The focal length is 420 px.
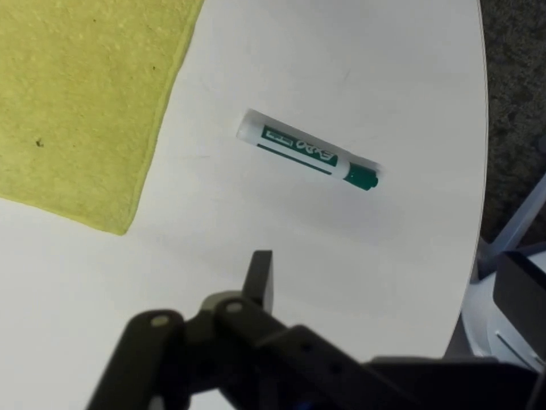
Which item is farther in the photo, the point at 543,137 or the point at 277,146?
the point at 543,137

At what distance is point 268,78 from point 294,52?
0.03 m

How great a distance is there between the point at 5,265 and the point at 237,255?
19.7 centimetres

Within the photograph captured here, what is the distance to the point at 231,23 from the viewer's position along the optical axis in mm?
297

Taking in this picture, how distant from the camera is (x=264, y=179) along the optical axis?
0.35m

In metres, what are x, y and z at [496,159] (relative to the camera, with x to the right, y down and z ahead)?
(0.607, -0.125, 1.090)

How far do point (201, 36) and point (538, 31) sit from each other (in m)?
0.99

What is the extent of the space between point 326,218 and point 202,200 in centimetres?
10.8

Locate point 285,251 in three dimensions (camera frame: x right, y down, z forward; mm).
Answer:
(11, 42, 378)

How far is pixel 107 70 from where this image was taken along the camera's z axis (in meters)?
0.31

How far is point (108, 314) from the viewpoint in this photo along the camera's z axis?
1.328 feet

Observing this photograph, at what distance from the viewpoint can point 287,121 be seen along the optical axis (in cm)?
32.7

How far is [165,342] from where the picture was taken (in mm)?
101

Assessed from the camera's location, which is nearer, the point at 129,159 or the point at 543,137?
the point at 129,159

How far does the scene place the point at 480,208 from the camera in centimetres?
36.1

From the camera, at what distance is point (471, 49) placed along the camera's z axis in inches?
11.97

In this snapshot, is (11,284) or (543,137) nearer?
(11,284)

